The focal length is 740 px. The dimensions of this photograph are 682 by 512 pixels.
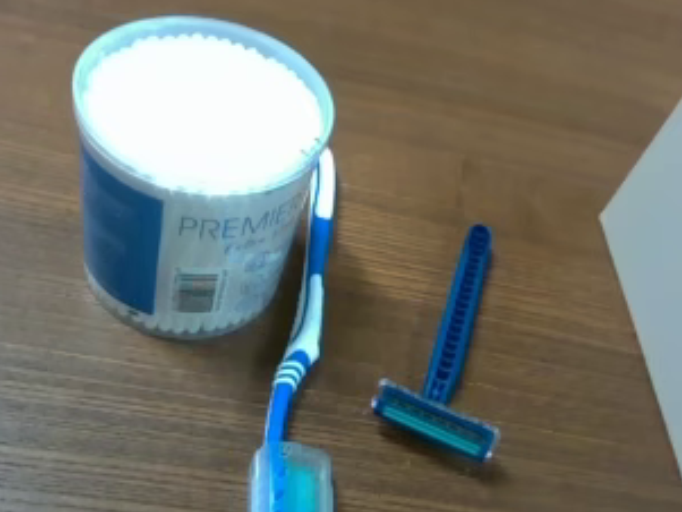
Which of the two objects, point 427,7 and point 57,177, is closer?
point 57,177

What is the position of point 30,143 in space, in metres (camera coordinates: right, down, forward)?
(-0.130, -0.047, 0.306)

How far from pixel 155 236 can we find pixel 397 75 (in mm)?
226

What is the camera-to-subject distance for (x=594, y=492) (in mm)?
261

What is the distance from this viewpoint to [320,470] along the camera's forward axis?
23.3cm

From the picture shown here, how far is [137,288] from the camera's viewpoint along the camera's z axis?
24.5 centimetres

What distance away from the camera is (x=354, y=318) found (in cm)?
28.7

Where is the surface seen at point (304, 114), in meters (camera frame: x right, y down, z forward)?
(-0.012, -0.046, 0.237)

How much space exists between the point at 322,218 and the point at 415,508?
0.120m

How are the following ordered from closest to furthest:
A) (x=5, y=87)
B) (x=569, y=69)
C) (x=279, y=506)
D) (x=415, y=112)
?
(x=279, y=506), (x=5, y=87), (x=415, y=112), (x=569, y=69)

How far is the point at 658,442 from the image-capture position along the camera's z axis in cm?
28.2

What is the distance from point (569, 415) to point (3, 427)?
198 millimetres

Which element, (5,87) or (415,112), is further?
(415,112)

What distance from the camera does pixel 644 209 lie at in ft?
1.076

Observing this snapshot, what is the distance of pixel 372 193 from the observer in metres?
0.337

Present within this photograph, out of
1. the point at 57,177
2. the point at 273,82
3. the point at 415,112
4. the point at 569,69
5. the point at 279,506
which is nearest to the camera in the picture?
the point at 279,506

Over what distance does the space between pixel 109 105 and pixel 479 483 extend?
0.172 m

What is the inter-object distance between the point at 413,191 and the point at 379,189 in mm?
17

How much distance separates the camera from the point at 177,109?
22.1cm

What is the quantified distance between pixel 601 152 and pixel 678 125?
92mm

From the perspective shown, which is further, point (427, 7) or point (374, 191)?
point (427, 7)

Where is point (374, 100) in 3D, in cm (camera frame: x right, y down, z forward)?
(1.8, -8.2, 38.5)

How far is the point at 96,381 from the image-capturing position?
0.243 meters
